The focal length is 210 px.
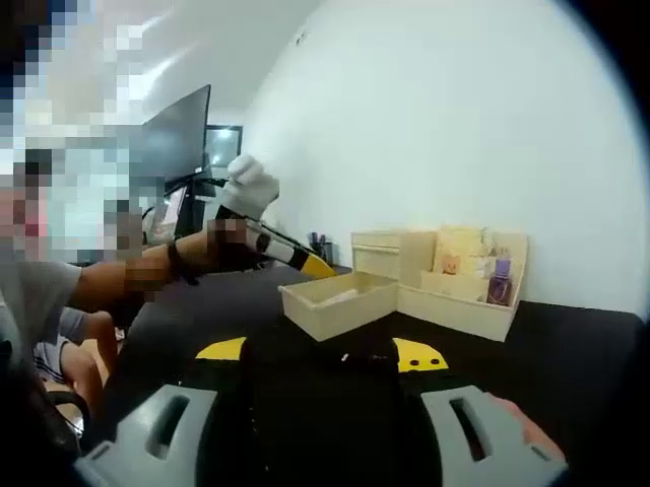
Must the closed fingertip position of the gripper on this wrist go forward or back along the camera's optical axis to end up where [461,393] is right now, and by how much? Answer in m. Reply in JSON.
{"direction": "back", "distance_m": 0.076}

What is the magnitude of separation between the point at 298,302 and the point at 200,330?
17.7 centimetres

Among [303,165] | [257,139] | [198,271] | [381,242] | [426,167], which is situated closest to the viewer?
[198,271]

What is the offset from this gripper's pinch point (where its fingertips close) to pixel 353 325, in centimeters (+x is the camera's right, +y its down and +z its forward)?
(3.6, 7.3, 19.0)

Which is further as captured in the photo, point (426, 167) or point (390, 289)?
point (426, 167)

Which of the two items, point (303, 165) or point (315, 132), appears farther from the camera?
point (303, 165)

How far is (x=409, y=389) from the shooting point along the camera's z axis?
0.207 ft

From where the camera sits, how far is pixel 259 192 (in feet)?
0.810

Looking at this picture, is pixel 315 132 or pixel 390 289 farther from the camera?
pixel 315 132

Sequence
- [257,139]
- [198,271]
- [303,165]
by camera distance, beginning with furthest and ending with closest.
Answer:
1. [257,139]
2. [303,165]
3. [198,271]

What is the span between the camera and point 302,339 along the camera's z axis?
0.960ft

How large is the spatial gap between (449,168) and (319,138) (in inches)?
26.17

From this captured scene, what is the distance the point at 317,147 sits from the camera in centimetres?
95.0

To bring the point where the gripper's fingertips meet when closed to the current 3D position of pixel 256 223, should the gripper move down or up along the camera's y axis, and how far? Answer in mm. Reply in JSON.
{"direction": "up", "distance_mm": 78}

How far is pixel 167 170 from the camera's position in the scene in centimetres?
63.1

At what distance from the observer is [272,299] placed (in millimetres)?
477

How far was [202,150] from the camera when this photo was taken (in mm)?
590

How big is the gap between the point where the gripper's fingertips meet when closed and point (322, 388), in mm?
108

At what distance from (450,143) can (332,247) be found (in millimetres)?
582

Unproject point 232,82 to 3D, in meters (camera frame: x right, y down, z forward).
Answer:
(-0.930, -1.633, 1.582)

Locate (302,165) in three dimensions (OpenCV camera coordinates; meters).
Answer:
(-0.114, -0.410, 1.087)

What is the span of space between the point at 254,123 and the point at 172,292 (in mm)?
1980

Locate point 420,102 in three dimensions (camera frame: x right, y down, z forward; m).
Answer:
(0.277, -0.400, 0.470)

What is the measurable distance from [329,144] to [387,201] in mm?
415

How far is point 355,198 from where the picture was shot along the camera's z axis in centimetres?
75.9

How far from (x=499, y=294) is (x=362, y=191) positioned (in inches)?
22.56

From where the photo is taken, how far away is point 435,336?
0.864 feet
